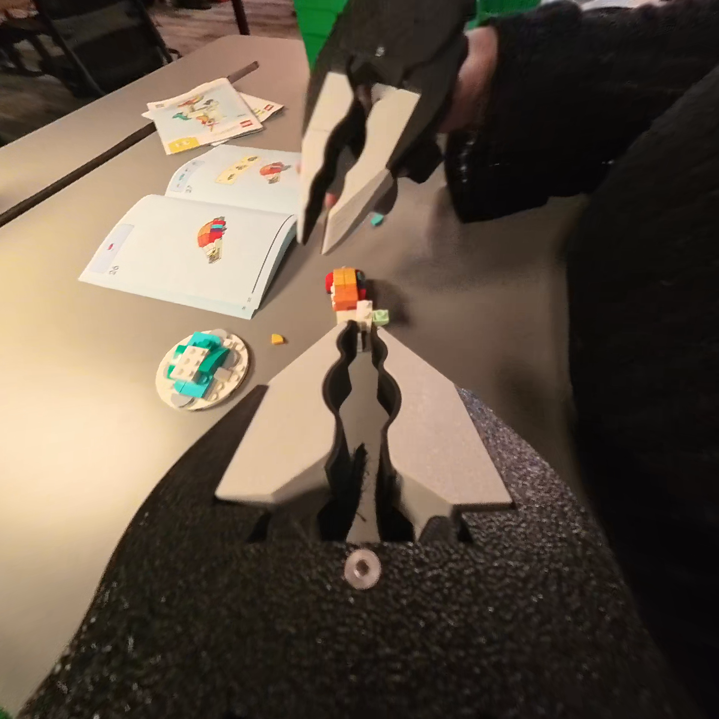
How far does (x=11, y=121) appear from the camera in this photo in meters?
2.260

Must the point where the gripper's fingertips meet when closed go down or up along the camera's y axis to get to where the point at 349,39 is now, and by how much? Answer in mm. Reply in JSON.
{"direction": "up", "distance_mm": 175}

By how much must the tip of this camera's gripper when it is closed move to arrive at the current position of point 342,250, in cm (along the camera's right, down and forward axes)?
(-1.6, -8.5, 12.5)

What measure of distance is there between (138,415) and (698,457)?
280 mm

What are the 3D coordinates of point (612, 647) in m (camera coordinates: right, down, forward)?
(0.037, 0.042, 0.044)

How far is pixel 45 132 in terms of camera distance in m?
0.429

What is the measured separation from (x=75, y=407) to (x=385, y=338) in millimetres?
226

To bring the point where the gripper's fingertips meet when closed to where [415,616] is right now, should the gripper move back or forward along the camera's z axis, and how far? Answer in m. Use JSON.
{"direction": "back", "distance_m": 0.108}

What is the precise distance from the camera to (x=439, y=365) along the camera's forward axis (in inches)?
8.35

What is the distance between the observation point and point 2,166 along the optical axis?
1.262 feet

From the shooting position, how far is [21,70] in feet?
8.916

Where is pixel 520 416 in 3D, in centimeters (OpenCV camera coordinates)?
(10.2, 3.6, 19.1)

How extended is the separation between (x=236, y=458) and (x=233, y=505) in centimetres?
1.2

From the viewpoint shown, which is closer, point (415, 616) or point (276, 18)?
point (415, 616)

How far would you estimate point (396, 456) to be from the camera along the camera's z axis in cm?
7.3

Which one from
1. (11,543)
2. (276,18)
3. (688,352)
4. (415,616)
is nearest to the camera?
(415,616)

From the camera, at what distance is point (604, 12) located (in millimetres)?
208

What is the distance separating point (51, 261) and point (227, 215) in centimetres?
17.3

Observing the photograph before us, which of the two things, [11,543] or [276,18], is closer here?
[11,543]

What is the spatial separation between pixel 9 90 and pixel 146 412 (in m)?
4.402

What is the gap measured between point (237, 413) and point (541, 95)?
0.943ft

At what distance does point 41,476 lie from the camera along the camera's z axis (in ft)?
0.603

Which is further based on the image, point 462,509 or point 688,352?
point 688,352

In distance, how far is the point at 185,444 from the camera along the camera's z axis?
0.191m

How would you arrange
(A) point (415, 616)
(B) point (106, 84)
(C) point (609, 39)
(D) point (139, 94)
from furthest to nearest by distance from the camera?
(B) point (106, 84) > (D) point (139, 94) > (C) point (609, 39) > (A) point (415, 616)

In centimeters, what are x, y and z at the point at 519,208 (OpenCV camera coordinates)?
(15.5, -14.7, 29.3)

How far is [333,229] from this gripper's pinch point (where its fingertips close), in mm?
85
